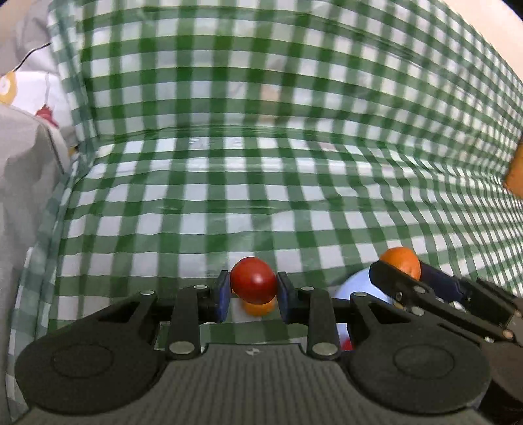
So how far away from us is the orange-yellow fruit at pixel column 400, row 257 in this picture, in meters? 0.146
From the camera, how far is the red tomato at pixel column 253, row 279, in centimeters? 13.7
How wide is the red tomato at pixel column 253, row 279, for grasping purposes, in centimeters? 3.1
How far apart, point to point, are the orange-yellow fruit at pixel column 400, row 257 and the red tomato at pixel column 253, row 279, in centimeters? 10.3
